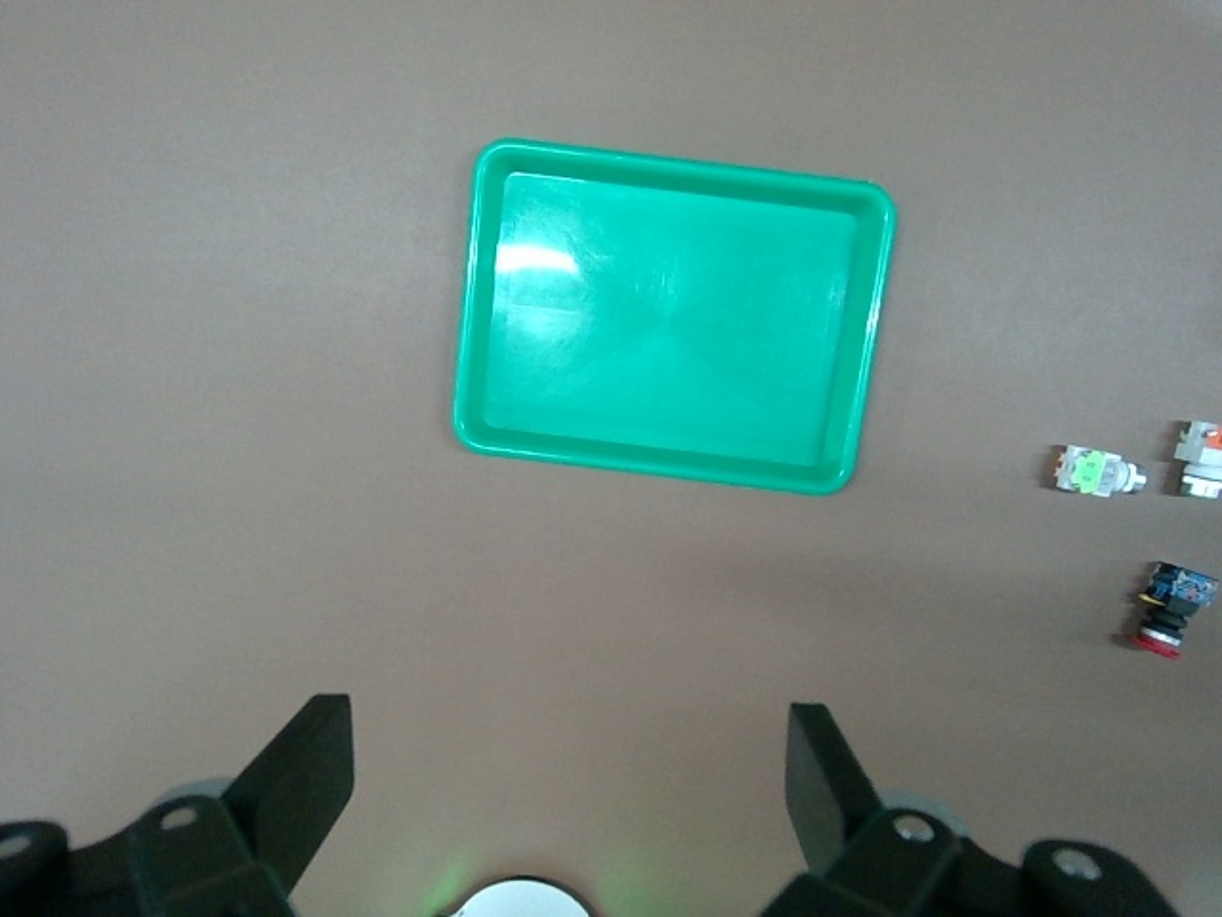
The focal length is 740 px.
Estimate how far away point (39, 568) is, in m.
0.665
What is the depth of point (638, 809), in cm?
69.7
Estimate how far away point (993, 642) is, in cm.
66.6
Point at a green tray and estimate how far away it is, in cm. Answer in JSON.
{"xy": [673, 314], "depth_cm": 62.2}
